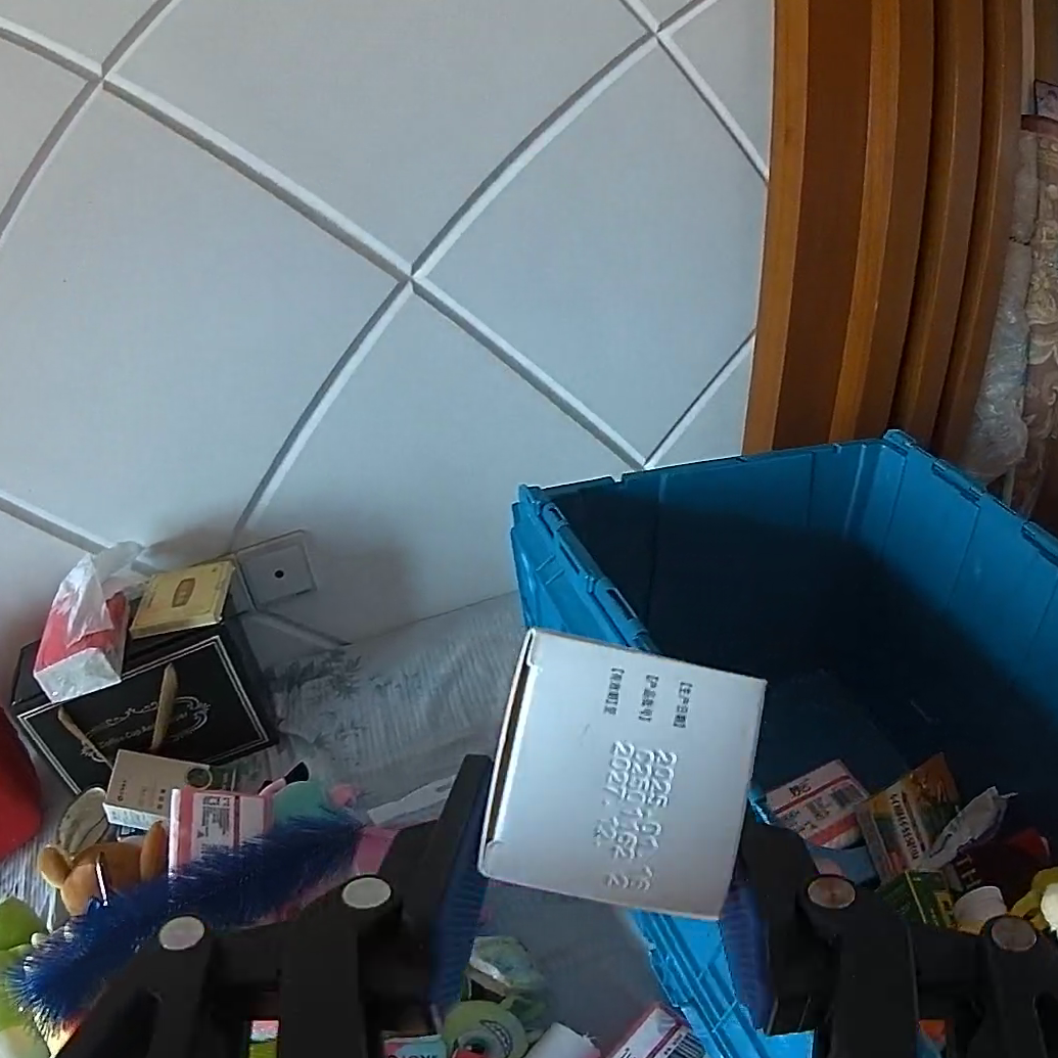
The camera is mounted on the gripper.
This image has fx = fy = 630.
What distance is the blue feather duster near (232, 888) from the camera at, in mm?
365 millimeters
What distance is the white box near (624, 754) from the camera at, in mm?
83 millimeters
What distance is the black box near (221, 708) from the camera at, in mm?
584 millimeters
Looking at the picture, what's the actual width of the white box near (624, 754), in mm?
35 millimeters
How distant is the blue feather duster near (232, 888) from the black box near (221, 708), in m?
0.276 meters
